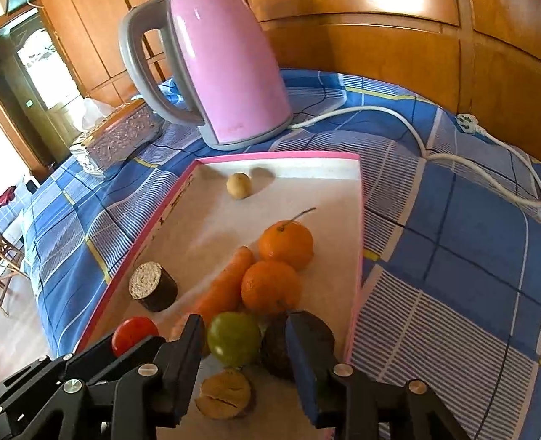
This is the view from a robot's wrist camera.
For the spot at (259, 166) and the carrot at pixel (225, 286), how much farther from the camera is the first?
Approximately 10.5 cm.
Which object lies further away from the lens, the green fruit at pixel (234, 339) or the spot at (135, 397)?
The green fruit at pixel (234, 339).
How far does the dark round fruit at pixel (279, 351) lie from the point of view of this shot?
Approximately 12.8 cm.
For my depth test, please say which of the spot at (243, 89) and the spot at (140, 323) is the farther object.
The spot at (243, 89).
